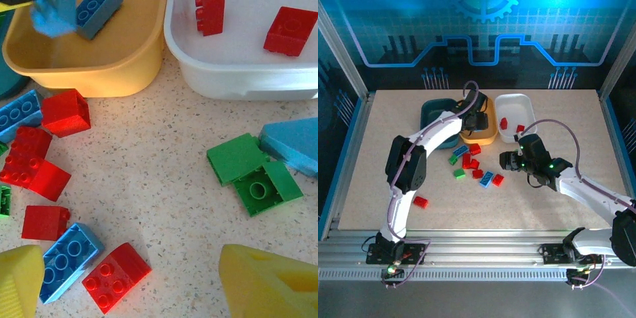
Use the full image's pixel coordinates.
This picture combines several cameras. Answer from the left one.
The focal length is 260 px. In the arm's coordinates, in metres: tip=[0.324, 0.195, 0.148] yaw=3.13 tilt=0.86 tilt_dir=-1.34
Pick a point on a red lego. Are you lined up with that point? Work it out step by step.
Red lego: at (116, 276)
Spot straight below the gripper: (173, 259)
Offset right in the image: about -0.044 m
Offset up in the image: about -0.013 m
Image right, in the arm's axes = (cos(yaw), sin(yaw)) = (cos(3.13), sin(3.13)) = (-1.000, 0.012)
Image up, in the arm's axes = (-sin(yaw), cos(yaw)) = (-0.012, -1.000)
Move = offset right * image right + offset up * image up = -0.044 * (-1.000, 0.012) + (-0.013) * (-0.012, -1.000) = (0.044, 0.012) m
Goal = tip + move = (0.324, 0.195) + (0.044, 0.012) = (0.368, 0.207) m
Distance to move = sqrt(0.044^2 + 0.012^2) = 0.046 m
Lined up (within 0.02 m)? 0.046 >= 0.02, so no
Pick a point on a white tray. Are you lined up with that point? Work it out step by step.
White tray: at (245, 73)
Spot straight below the gripper: (173, 259)
Offset right in the image: about 0.067 m
Offset up in the image: about 0.124 m
Image right, in the arm's axes = (cos(yaw), sin(yaw)) = (cos(3.13), sin(3.13)) = (-1.000, 0.012)
Image up, in the arm's axes = (-sin(yaw), cos(yaw)) = (-0.012, -1.000)
Move = offset right * image right + offset up * image up = 0.067 * (-1.000, 0.012) + 0.124 * (-0.012, -1.000) = (-0.068, -0.123) m
Goal = tip + move = (0.324, 0.195) + (-0.068, -0.123) = (0.256, 0.072) m
Distance to move = sqrt((-0.068)^2 + (-0.123)^2) = 0.141 m
Lined up (within 0.02 m)? 0.141 >= 0.02, so no
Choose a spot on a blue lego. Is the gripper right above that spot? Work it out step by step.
Blue lego: at (69, 260)
Spot straight below the gripper: (173, 259)
Offset right in the image: about -0.084 m
Offset up in the image: about -0.001 m
Image right, in the arm's axes = (cos(yaw), sin(yaw)) = (cos(3.13), sin(3.13)) = (-1.000, 0.012)
Image up, in the arm's axes = (-sin(yaw), cos(yaw)) = (-0.012, -1.000)
Move = offset right * image right + offset up * image up = -0.084 * (-1.000, 0.012) + (-0.001) * (-0.012, -1.000) = (0.084, 0.000) m
Goal = tip + move = (0.324, 0.195) + (0.084, 0.000) = (0.408, 0.195) m
Distance to move = sqrt(0.084^2 + 0.000^2) = 0.084 m
Lined up (within 0.02 m)? 0.084 >= 0.02, so no
